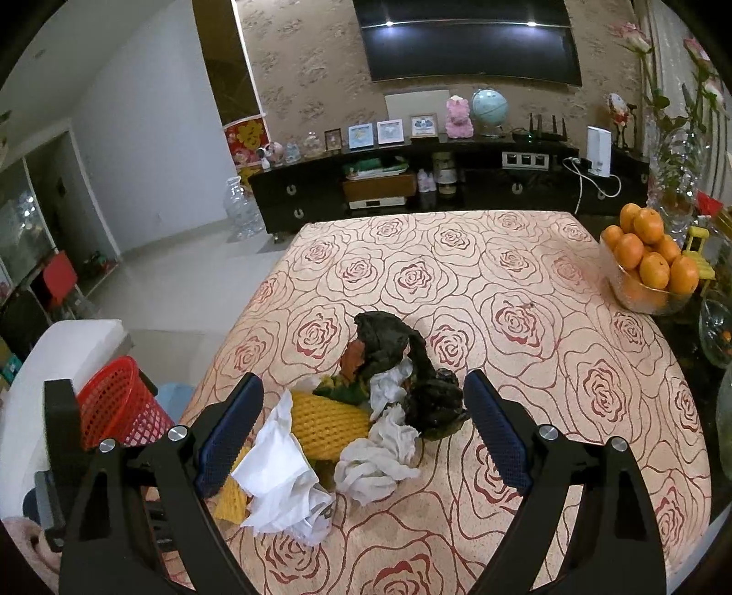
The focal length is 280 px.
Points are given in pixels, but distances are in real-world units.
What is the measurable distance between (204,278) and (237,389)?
168.6cm

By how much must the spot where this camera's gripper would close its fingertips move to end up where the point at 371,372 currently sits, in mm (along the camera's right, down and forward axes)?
(6, 24, 110)

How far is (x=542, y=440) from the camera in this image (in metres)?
0.064

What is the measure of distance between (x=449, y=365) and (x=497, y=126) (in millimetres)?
1366

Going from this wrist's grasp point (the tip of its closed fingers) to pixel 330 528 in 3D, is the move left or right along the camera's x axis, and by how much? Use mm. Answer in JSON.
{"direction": "left", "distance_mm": 28}

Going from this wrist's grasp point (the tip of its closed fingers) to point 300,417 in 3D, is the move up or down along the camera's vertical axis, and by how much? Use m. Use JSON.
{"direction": "down", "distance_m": 0.061}

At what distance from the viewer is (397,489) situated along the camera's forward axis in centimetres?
20.0

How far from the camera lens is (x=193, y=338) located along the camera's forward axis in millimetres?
1086

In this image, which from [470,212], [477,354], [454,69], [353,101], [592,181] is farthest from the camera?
[353,101]

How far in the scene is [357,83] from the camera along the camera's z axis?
1.294m

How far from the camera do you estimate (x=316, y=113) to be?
1.458 metres

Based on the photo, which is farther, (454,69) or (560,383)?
(454,69)

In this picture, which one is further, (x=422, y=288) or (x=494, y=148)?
(x=494, y=148)

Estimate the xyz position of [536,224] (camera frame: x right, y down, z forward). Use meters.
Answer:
(0.355, -0.158, 0.486)

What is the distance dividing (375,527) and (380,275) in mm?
349

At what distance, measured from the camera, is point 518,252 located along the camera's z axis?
42.4 cm

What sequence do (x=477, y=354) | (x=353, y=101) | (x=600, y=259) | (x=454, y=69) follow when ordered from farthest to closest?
(x=353, y=101) → (x=454, y=69) → (x=600, y=259) → (x=477, y=354)

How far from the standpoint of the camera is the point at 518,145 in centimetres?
98.6

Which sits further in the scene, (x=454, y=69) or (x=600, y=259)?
(x=454, y=69)

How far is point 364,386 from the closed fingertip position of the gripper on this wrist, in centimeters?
13.8

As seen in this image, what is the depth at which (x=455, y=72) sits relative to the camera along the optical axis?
1067 millimetres

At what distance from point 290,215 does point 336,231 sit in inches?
38.31

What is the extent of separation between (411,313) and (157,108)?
262.8 centimetres

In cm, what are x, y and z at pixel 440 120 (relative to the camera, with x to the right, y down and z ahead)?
(37.9, -89.0, 114.0)

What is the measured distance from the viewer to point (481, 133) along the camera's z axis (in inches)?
44.54

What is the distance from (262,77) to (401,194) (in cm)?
123.8

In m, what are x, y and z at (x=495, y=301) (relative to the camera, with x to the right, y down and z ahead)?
(0.176, -0.001, 0.349)
